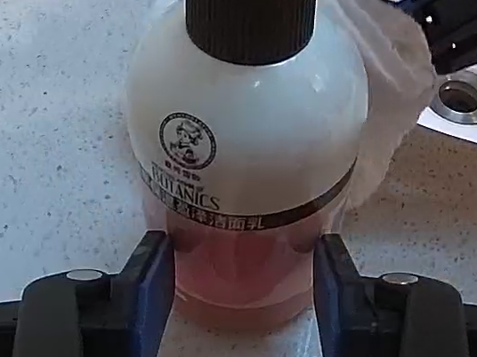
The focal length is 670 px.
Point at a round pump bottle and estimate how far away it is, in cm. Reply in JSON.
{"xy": [247, 91], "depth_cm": 11.7}
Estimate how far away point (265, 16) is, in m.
0.111
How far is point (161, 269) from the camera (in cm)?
12.4
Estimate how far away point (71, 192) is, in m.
0.235
